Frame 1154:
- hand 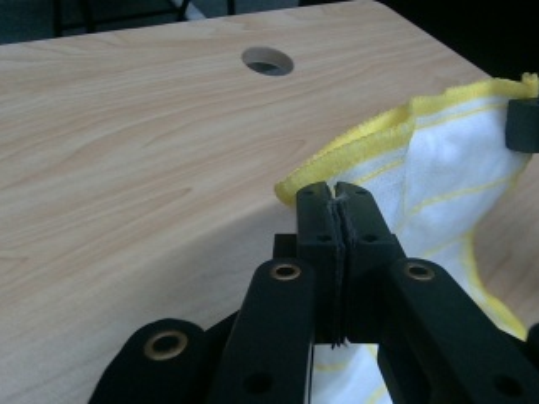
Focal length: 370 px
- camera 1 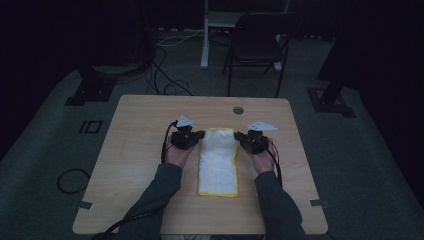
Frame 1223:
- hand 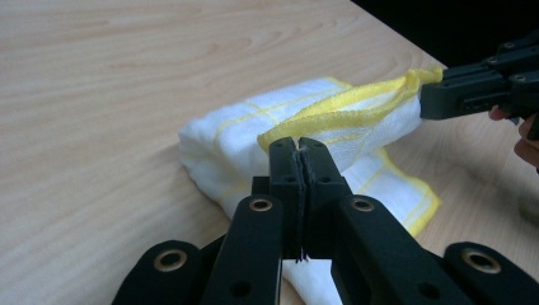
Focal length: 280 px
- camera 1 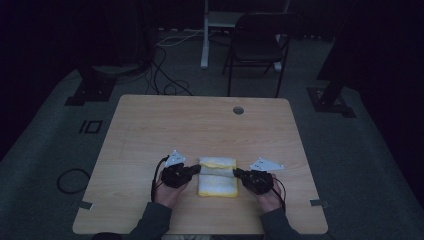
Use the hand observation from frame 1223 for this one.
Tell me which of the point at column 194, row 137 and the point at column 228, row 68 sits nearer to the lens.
the point at column 194, row 137
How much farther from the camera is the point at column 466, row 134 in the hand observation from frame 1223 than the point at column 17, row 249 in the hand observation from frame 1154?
10.9 centimeters
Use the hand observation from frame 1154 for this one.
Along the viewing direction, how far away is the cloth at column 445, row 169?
about 14.4 centimeters
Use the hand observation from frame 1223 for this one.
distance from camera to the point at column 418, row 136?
about 27.0 centimeters
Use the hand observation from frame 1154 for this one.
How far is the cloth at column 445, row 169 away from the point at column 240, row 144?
about 15.8 centimeters
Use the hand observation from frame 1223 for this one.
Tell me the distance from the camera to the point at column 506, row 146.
about 31.1 centimeters
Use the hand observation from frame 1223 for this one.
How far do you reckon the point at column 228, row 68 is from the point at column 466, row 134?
about 26.5 centimeters
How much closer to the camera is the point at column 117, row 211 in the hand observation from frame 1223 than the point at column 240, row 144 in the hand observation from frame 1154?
12.4 centimeters
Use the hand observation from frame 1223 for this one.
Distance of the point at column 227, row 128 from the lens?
about 16.0 centimeters
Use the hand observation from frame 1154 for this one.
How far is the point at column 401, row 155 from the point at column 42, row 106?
about 24.4 centimeters
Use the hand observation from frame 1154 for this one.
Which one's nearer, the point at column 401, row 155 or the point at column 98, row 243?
the point at column 401, row 155
